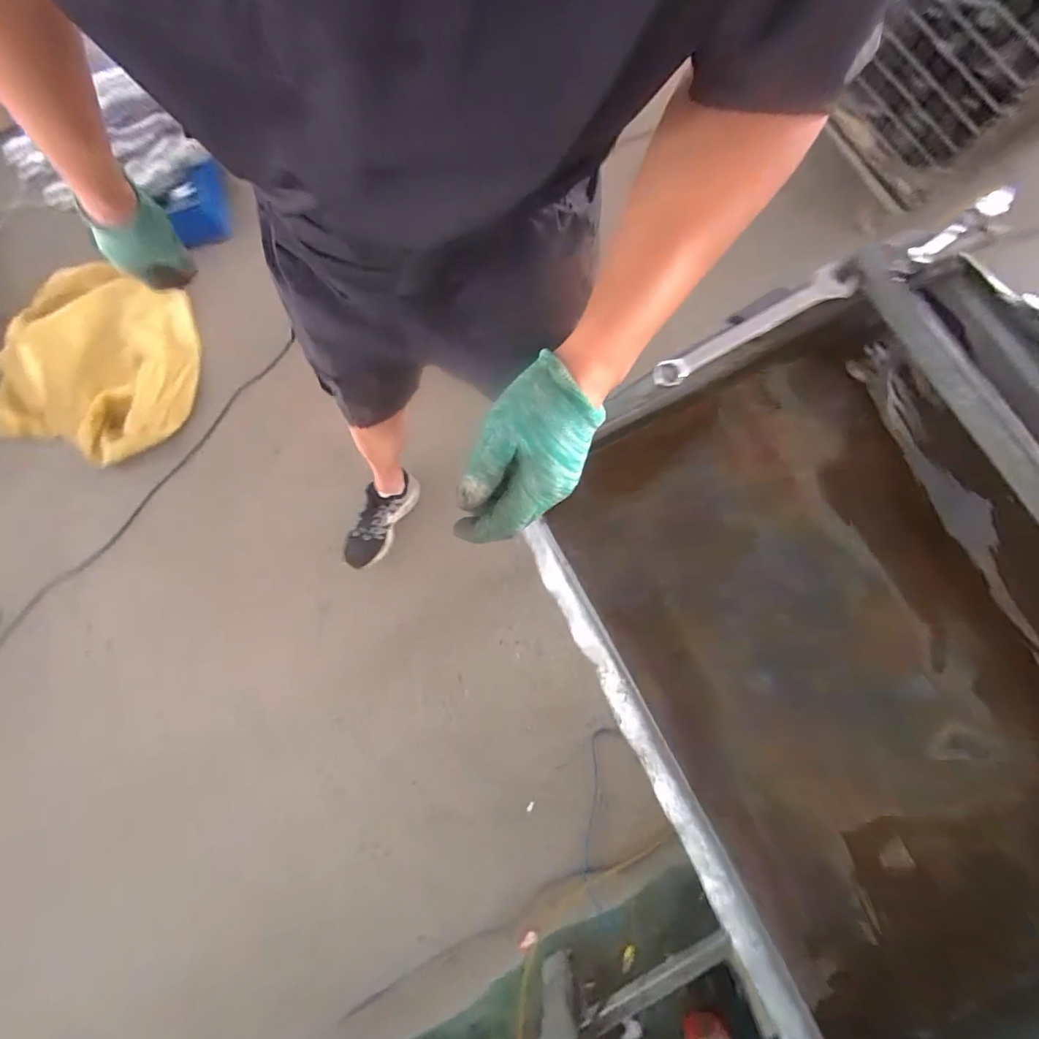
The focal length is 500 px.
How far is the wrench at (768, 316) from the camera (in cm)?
53.2
